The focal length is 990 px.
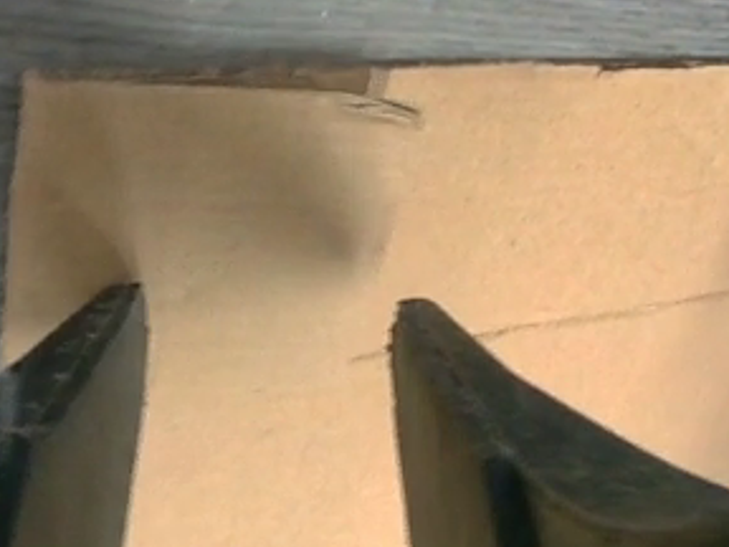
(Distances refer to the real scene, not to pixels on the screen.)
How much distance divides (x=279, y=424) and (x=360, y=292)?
31 mm

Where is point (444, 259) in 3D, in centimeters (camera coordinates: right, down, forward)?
(1.5, -0.3, 18.8)

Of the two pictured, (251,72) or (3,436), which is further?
(251,72)

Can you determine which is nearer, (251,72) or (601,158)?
(251,72)

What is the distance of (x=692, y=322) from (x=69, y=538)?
0.182 m

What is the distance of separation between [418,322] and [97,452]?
43 mm

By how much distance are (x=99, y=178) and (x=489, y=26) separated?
67mm

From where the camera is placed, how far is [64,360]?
10.9cm

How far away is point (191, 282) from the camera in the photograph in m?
0.160

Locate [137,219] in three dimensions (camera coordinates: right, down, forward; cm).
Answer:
(-3.4, -0.8, 14.7)

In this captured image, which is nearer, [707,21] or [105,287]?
[105,287]

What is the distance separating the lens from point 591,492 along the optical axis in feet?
0.251

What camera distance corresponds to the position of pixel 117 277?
0.152 metres

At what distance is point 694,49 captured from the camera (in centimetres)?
18.9

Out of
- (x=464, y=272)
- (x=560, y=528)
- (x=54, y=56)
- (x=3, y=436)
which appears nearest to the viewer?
(x=560, y=528)

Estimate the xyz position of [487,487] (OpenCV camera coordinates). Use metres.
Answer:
(0.010, 0.018, 0.086)

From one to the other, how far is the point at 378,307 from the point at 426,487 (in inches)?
2.72

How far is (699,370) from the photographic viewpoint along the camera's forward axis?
26.2 cm

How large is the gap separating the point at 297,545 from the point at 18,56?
13.2cm

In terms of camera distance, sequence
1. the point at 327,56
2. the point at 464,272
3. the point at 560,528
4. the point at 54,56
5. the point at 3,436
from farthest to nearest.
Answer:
the point at 464,272, the point at 327,56, the point at 54,56, the point at 3,436, the point at 560,528

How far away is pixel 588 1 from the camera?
168 mm

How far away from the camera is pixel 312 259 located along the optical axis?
0.560 feet

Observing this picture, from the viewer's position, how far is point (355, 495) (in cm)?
21.9
